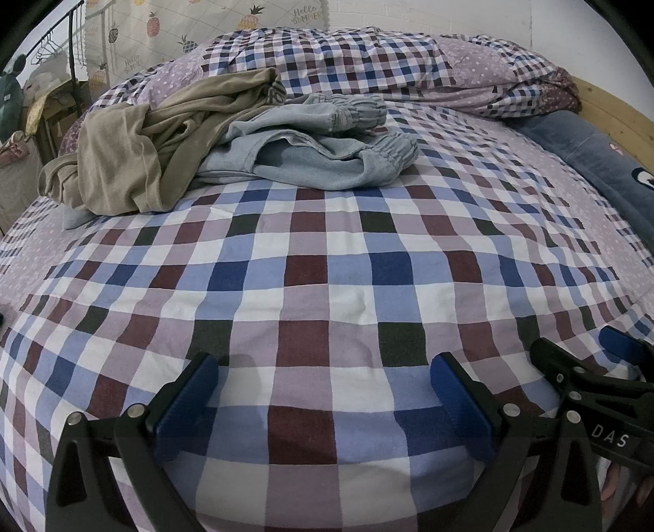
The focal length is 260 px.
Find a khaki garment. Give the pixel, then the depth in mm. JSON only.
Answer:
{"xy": [130, 159], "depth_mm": 189}

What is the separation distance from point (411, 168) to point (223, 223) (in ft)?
0.635

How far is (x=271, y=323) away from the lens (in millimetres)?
122

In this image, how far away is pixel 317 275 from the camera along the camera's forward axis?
0.478 feet

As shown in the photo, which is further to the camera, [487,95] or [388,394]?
[487,95]

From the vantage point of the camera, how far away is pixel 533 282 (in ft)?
0.499

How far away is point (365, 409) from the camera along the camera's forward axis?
3.57 inches

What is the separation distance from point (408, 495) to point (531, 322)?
0.134m

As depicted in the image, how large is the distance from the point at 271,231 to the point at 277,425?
127 millimetres

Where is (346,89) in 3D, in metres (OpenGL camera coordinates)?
(0.051, 0.447, -0.536)

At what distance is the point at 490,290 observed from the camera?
143 mm

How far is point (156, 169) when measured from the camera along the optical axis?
19.6 cm

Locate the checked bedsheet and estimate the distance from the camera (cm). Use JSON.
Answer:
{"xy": [327, 285], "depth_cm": 14.0}

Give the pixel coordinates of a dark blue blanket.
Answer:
(598,155)

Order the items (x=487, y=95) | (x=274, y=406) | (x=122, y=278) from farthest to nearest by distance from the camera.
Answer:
(x=487, y=95)
(x=122, y=278)
(x=274, y=406)

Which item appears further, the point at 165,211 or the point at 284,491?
the point at 165,211

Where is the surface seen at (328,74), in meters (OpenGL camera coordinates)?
(0.007, 0.480, -0.514)

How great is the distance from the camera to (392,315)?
12.7 centimetres

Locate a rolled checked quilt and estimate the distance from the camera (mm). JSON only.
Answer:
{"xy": [369, 63], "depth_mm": 493}

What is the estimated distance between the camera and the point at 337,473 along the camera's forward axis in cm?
7.2

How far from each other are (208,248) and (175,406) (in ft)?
0.414
